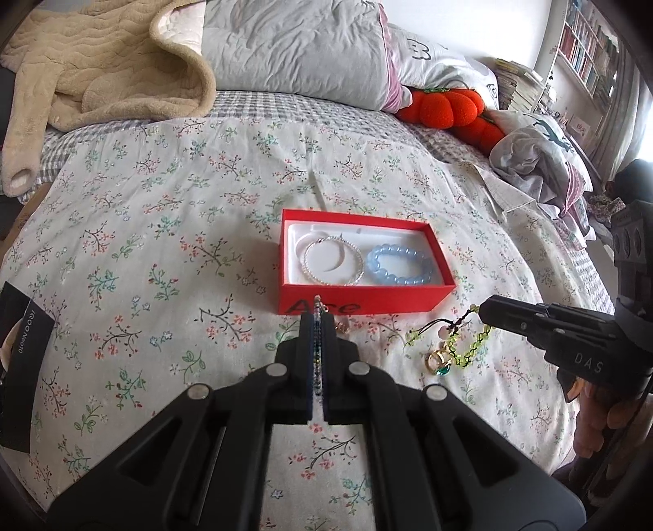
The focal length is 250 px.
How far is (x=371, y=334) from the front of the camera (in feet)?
0.79

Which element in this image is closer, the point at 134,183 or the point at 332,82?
the point at 134,183

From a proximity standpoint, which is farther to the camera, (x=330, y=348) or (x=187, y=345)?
(x=187, y=345)

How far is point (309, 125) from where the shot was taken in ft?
1.44

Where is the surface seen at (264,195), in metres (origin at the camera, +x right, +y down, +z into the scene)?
(-0.075, -0.091, 0.358)

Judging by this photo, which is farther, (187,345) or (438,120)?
(438,120)

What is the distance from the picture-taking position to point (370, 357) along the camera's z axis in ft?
0.74

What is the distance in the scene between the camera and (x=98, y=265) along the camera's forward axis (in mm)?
213

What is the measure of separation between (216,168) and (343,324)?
1.061 feet

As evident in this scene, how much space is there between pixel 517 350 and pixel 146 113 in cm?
76.5

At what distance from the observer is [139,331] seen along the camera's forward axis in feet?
0.61

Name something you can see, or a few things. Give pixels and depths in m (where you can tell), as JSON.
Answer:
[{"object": "green bracelet", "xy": [465, 347]}, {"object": "red box", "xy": [359, 302], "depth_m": 0.233}]

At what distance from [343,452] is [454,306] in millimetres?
214

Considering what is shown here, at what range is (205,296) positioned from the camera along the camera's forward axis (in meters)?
0.23

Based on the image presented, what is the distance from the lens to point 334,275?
9.47 inches

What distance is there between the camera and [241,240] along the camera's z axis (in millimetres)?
279

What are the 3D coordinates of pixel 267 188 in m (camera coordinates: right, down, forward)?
(-0.075, -0.109, 0.380)

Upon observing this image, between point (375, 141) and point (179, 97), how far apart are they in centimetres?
43.5
